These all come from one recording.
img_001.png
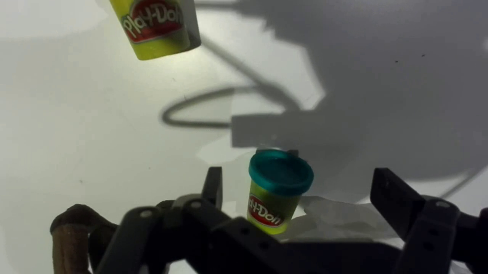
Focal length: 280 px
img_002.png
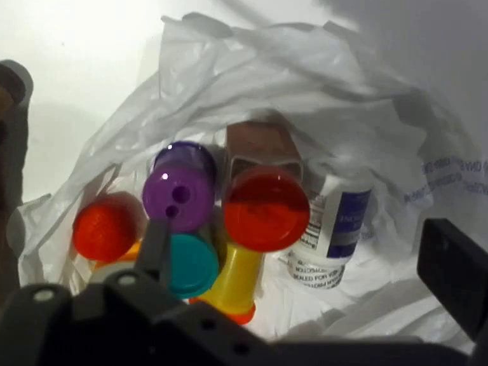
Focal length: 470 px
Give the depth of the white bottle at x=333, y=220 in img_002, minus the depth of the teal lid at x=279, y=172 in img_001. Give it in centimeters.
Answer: 8.1 centimetres
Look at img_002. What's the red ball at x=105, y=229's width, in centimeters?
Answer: 4.7 centimetres
